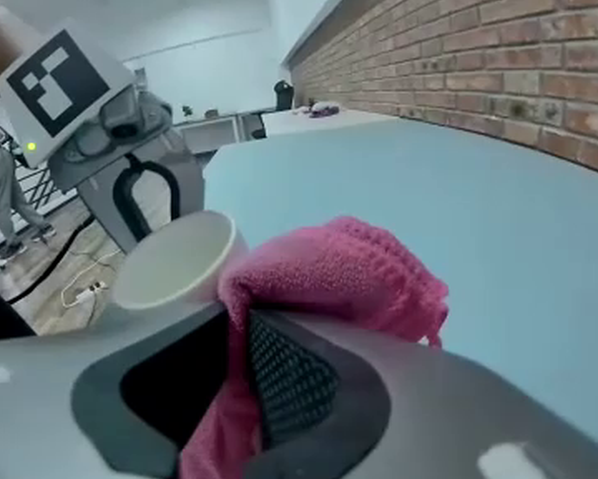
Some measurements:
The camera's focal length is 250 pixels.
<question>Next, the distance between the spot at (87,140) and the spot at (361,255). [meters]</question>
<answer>0.18</answer>
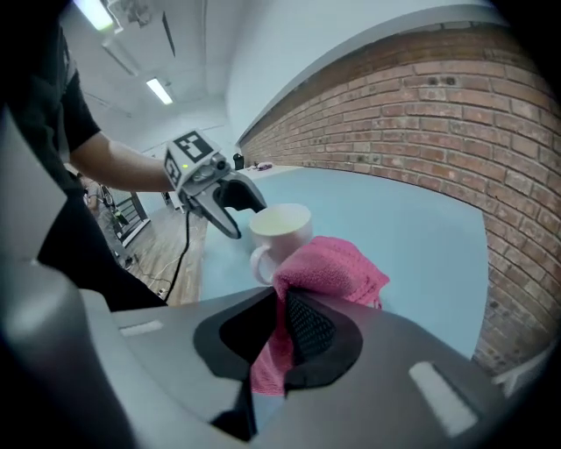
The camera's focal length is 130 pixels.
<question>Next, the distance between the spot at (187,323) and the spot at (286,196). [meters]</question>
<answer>0.48</answer>
